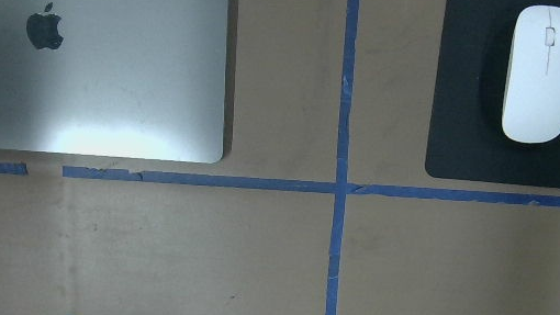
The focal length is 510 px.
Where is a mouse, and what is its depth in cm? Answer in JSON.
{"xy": [547, 42], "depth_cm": 41.8}
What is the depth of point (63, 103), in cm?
44.0
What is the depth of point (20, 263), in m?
0.475
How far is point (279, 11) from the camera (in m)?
0.432
